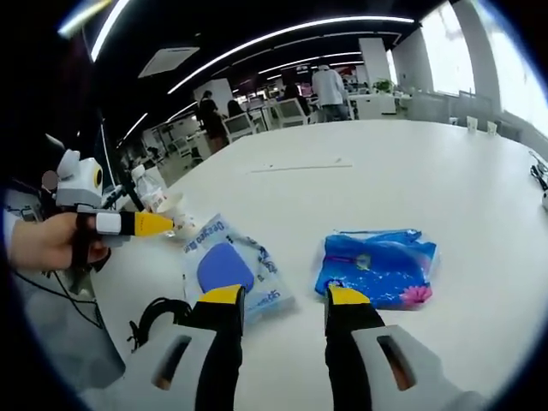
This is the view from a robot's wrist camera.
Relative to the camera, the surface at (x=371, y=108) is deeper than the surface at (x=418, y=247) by seven feet.
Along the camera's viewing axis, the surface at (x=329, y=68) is six feet out.
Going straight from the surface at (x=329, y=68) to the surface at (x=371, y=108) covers three feet.
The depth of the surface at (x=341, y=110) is eight feet.
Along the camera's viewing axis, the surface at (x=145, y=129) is thirteen feet out.
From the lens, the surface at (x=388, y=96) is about seven feet away.
